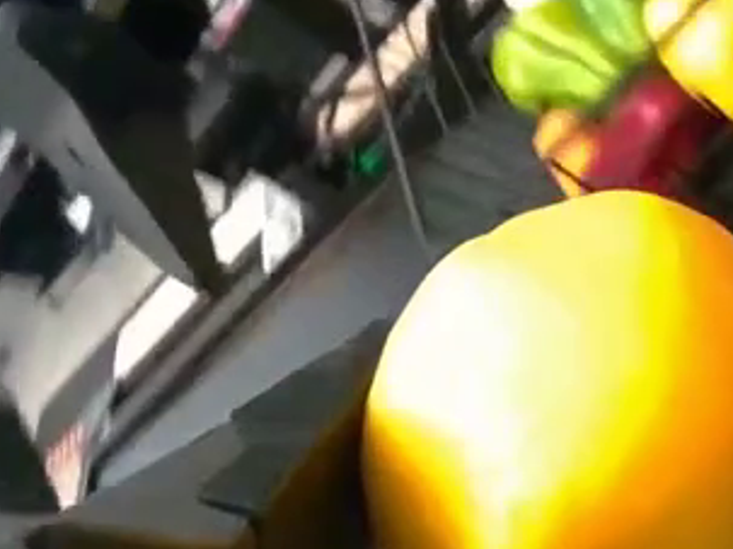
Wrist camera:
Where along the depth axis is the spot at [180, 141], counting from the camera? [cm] 22.9 cm.
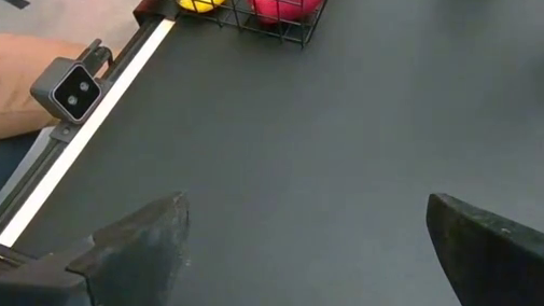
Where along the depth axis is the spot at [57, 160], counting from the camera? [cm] 33.2 cm.
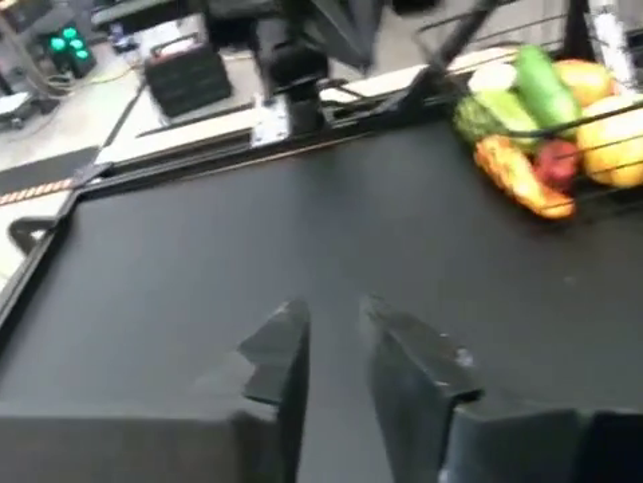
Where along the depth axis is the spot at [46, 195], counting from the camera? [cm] 243.3 cm.
